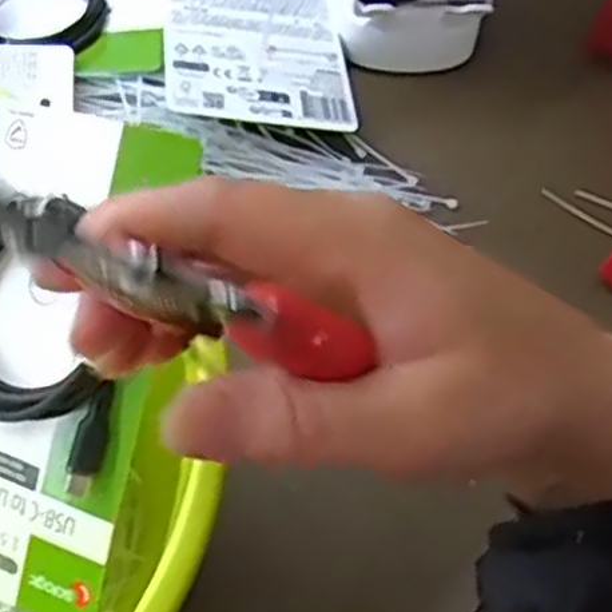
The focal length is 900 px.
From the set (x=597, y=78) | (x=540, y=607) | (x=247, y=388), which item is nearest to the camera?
(x=247, y=388)

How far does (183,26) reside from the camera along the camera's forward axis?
0.483m

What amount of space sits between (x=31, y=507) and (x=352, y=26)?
32.6 centimetres

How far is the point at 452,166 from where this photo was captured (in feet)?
1.598

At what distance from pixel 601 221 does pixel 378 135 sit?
0.122 m

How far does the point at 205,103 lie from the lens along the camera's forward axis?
450 mm

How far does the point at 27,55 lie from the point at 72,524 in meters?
0.256

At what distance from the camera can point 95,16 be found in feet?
1.619

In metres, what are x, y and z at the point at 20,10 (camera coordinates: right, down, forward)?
(-0.163, -0.170, 0.503)

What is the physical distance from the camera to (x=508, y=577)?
24.6 cm

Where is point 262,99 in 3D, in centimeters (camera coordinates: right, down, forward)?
(-2.3, -10.7, 46.6)

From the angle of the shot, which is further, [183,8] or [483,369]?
[183,8]

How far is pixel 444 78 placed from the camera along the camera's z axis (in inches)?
20.86

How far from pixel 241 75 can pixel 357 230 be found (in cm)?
29.0

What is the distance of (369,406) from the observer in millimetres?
192

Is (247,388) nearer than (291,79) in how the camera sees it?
Yes

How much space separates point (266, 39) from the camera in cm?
49.1

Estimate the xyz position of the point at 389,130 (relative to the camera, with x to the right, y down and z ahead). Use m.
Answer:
(0.044, -0.095, 0.493)

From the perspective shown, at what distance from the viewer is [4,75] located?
0.456 m

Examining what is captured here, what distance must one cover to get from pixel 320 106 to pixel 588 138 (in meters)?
0.162

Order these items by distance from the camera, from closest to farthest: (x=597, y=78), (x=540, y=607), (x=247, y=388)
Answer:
(x=247, y=388)
(x=540, y=607)
(x=597, y=78)

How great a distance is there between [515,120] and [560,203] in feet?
0.242

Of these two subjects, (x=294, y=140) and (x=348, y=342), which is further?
(x=294, y=140)
